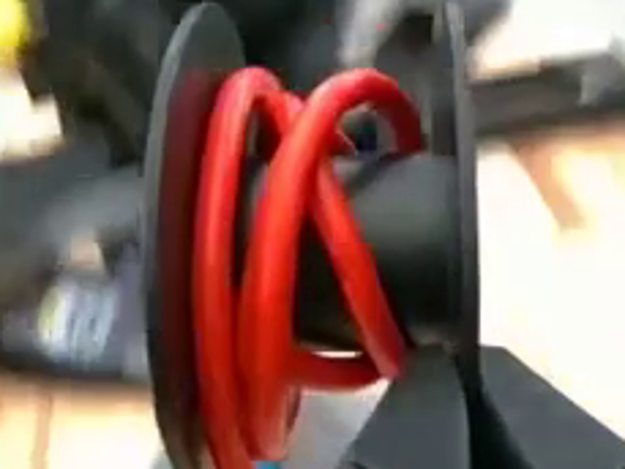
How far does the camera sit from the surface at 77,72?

23.2 cm or so.

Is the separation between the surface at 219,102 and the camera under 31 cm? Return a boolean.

True

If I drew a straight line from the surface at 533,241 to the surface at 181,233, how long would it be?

Roughly 45.5 cm.

